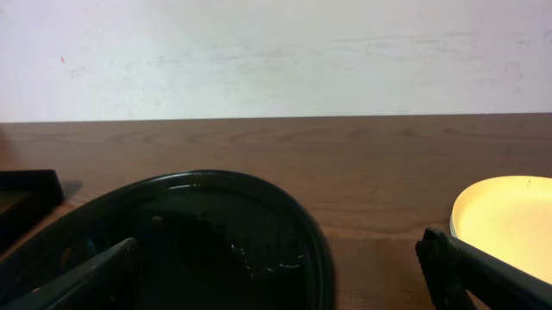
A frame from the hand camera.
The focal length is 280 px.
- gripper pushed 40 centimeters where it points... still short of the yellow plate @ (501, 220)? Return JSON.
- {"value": false}
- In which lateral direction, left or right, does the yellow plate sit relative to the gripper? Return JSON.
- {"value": "right"}
